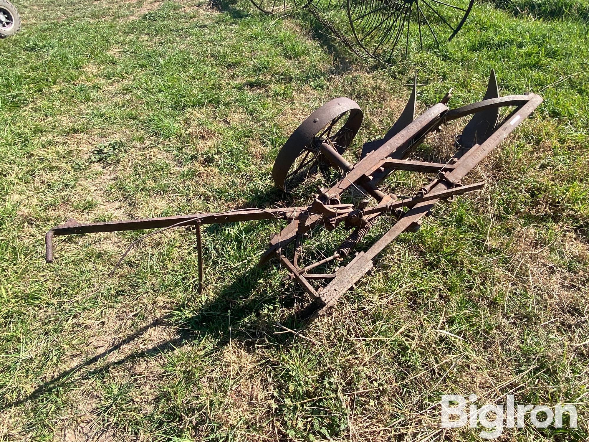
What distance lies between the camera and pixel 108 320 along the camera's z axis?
2566mm

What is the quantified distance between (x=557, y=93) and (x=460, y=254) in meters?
2.92

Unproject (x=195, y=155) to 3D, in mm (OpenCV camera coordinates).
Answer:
(-1125, -748, 3746)

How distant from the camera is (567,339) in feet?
7.75

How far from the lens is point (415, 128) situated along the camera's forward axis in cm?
272

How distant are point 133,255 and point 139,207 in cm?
60

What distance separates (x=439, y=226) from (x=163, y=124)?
339 cm

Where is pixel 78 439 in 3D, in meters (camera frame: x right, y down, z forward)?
(-1.36, 1.37, 2.06)

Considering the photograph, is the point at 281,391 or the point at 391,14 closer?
the point at 281,391

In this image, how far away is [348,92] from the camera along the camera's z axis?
4.39 m

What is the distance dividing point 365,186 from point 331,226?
515 mm

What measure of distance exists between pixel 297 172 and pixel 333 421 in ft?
7.15

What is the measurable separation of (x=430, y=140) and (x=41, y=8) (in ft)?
29.0

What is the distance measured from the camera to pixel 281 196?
131 inches

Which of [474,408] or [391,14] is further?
[391,14]

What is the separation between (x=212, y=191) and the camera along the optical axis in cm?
339

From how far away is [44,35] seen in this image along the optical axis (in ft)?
19.4

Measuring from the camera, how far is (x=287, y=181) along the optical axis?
3.34m

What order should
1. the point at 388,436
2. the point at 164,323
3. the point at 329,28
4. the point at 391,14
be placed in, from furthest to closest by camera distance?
the point at 329,28 → the point at 391,14 → the point at 164,323 → the point at 388,436

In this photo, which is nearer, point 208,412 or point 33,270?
point 208,412

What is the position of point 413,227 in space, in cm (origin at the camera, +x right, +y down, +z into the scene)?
(95, 5, 263)

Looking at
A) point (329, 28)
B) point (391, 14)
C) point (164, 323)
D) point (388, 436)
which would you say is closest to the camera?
point (388, 436)

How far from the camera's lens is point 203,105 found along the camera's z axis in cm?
438
